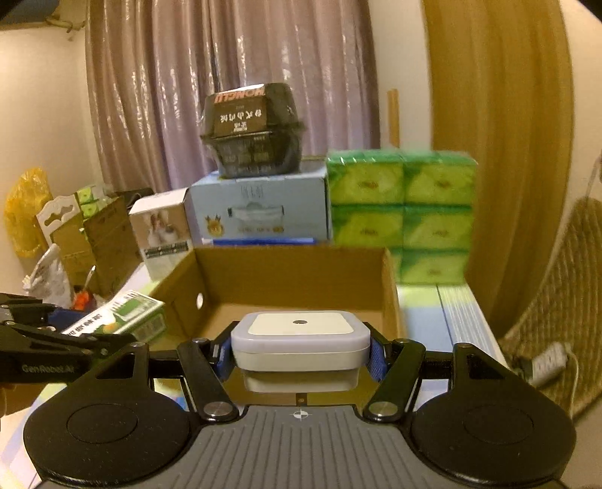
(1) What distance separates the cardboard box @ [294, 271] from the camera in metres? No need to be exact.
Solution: 0.46 m
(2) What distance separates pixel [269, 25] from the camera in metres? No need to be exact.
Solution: 1.07 m
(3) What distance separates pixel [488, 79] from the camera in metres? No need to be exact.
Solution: 0.47 m
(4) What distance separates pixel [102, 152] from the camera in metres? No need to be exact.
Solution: 1.50 m
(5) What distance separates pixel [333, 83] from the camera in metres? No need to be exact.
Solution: 1.21 m
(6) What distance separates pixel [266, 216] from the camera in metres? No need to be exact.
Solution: 0.54 m
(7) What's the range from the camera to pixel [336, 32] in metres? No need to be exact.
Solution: 1.06 m
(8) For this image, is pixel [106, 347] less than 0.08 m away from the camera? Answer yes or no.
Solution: no
